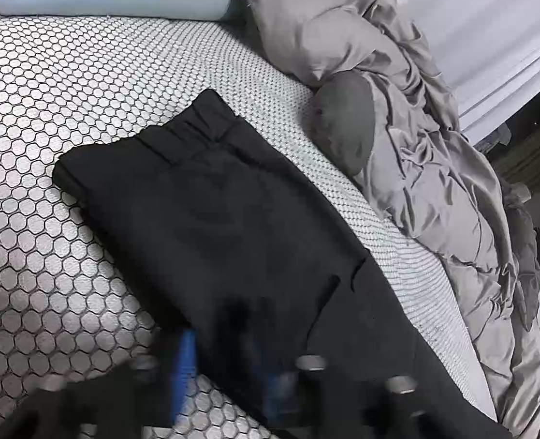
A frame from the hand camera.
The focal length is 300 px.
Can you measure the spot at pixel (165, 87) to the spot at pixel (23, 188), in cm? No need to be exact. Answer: 16cm.
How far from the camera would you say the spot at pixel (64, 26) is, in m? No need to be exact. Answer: 0.19m.
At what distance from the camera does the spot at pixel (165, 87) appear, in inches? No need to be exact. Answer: 9in.
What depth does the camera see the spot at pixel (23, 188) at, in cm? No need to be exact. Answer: 12cm.
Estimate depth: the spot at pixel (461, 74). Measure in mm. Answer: 1274mm.
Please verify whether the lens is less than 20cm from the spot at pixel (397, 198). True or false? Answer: False.
